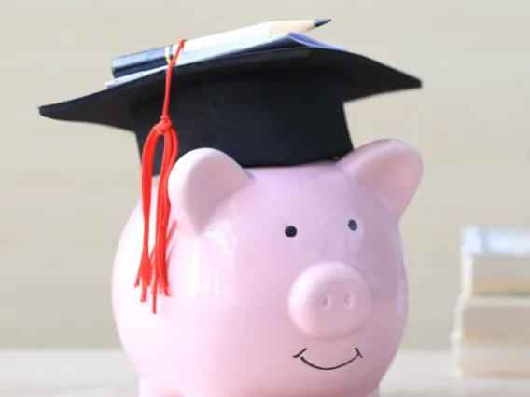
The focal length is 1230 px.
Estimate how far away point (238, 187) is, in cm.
45.8
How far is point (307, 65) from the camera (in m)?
0.471
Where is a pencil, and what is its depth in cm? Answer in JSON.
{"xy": [207, 41], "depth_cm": 48.2}
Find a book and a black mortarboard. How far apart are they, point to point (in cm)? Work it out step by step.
Book: at (229, 50), depth: about 46.6 cm
Black mortarboard: at (235, 116), depth: about 46.8 cm
Offset in the image plane: about 2.5 cm
Depth offset = 46.8 - 46.6 = 0.2 cm
Distance = sqrt(offset in the image plane^2 + depth offset^2) = sqrt(2.5^2 + 0.2^2) = 2.5 cm
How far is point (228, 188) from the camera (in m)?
0.457
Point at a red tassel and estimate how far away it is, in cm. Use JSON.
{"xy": [163, 204], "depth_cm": 46.2}
